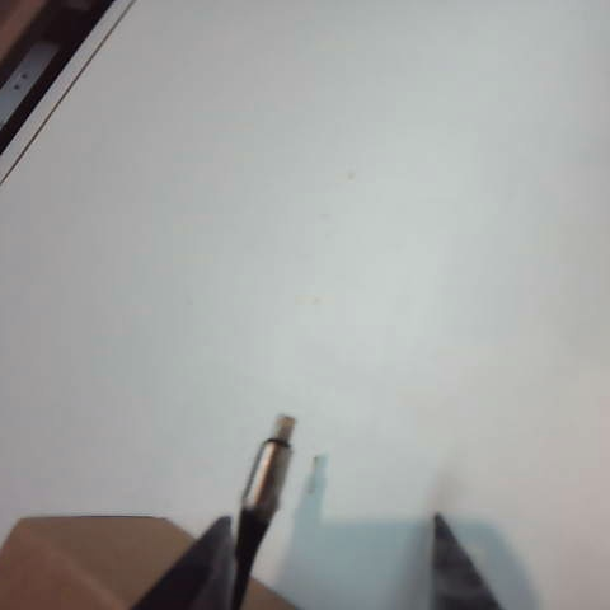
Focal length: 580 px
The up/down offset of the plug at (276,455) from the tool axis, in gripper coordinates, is 27 mm down.
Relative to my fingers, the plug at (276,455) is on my left.
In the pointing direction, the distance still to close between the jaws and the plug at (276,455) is 47 mm.
